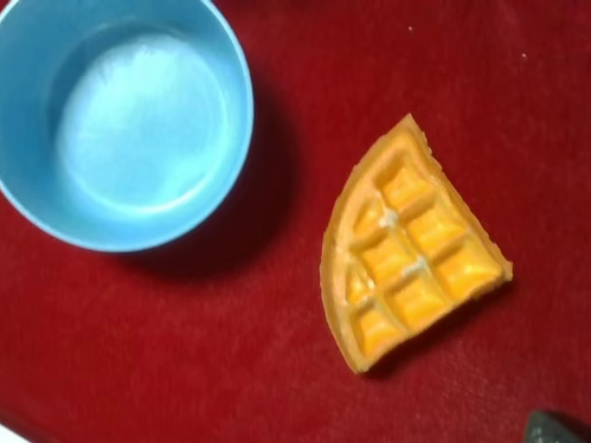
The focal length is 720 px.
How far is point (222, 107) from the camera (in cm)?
34.1
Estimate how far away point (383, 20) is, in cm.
33.0
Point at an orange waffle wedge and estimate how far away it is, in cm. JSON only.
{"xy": [408, 254], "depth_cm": 31.4}
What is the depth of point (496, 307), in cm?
34.7
